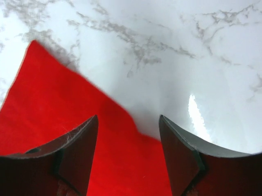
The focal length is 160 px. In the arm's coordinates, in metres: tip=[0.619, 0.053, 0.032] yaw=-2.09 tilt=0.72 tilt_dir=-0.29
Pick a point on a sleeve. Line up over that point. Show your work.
Sleeve: at (62, 106)
Spot straight below the gripper: (129, 117)
Error right in the image ≈ -0.070 m
Error up in the image ≈ 0.010 m
Image right, in the arm's axes = (cos(yaw), sin(yaw)) = (cos(-2.09), sin(-2.09)) = (-0.496, -0.868)
Image up, in the arm's axes = (-sin(yaw), cos(yaw)) = (0.868, -0.496)
Move = error right × image right + error up × image up = -0.070 × (-0.496, -0.868) + 0.010 × (0.868, -0.496) = (0.043, 0.056) m
New position = tip + move = (0.619, 0.053) + (0.043, 0.056) = (0.662, 0.109) m
Distance to move = √(0.043² + 0.056²) = 0.071 m
Lined up before the move (within 0.02 m)? 0.071 ≥ 0.02, so no
